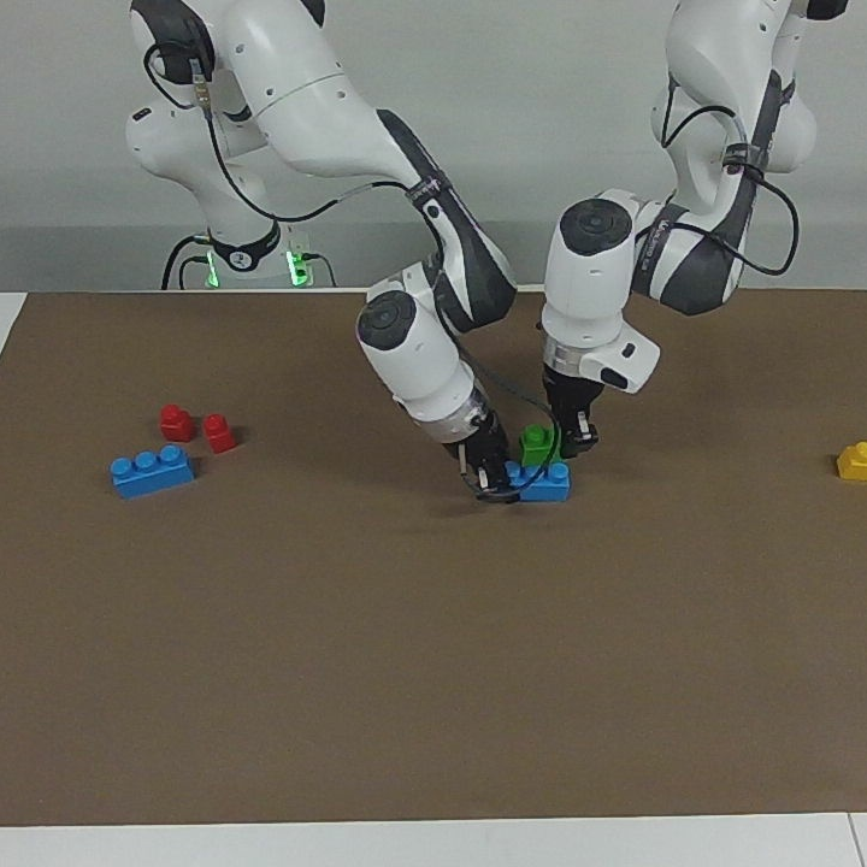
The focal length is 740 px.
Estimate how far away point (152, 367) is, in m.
1.13
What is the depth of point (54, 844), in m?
0.76
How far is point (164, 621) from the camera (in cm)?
90.0
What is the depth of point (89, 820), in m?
0.78
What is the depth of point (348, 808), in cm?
78.5
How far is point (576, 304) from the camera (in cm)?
73.8
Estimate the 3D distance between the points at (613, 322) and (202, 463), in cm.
60.9
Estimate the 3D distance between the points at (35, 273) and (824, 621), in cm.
203.9
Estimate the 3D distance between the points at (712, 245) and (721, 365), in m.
0.45
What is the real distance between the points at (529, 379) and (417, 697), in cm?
49.9
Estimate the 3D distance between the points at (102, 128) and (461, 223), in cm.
126.3
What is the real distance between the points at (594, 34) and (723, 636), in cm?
125.5
